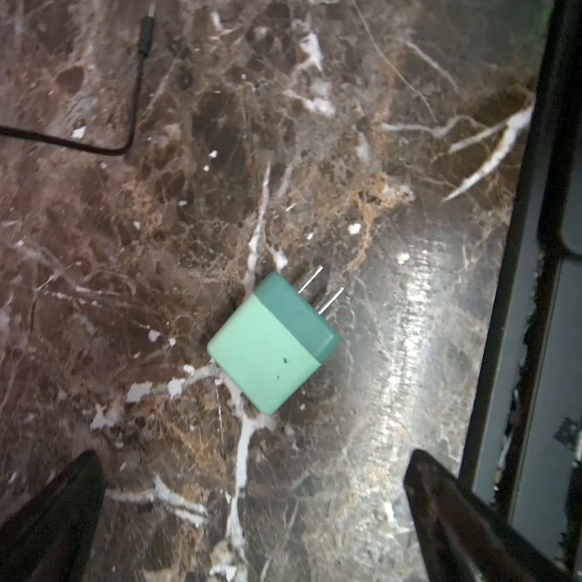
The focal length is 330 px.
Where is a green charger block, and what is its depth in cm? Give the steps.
Position in the image: (275, 342)
Opposite edges: (234, 381), (310, 305)
Size in pixels = sqrt((310 - 234)**2 + (381 - 305)**2) = 107 px
Physical size ~ 4.4 cm
Distance = focal length * physical size / size in pixels = 330 * 4.4 / 107 = 13.6 cm
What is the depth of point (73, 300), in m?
0.176
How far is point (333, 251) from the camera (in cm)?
16.2
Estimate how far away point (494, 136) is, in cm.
15.6
